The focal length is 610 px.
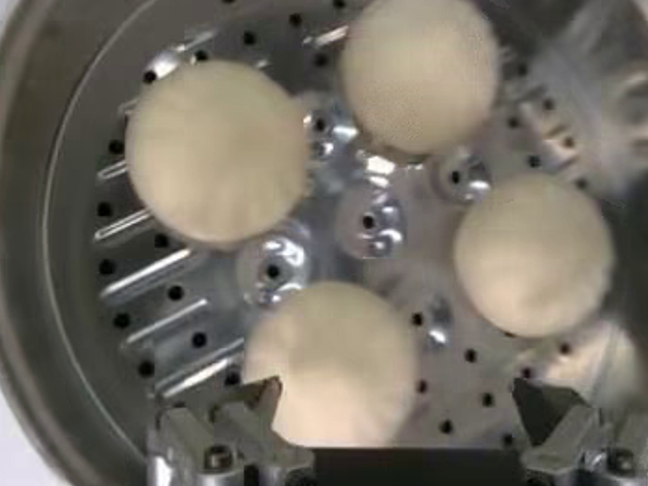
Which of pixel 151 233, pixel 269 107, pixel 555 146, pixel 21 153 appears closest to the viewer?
pixel 21 153

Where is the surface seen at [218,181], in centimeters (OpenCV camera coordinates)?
(-4.0, -2.3, 23.7)

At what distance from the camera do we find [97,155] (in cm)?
27.1

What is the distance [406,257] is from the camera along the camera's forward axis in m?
0.287

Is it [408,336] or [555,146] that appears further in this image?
[555,146]

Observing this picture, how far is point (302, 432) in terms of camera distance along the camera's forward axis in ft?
0.781

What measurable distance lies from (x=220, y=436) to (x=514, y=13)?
0.803 feet

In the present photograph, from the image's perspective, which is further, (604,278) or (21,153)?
(604,278)

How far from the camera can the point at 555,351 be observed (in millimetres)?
290

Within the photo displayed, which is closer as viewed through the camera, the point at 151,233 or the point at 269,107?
the point at 269,107

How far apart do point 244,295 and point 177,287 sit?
2.9 cm

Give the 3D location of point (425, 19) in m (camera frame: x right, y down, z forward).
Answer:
(0.045, -0.099, 0.268)

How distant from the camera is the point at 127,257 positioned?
0.269m

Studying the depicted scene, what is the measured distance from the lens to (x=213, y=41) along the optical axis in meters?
0.288

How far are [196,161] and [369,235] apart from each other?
91 mm

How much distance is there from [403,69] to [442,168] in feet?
0.178

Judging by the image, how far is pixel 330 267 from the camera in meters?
0.282

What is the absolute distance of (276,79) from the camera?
0.289 metres

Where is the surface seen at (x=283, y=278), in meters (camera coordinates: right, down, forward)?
(-0.017, 0.016, 0.278)

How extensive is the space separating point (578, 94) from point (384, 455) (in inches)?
8.68

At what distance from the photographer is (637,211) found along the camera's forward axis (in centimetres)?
27.4

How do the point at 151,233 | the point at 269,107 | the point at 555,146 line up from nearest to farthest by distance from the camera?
1. the point at 269,107
2. the point at 151,233
3. the point at 555,146

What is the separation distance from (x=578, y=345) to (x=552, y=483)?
0.553ft
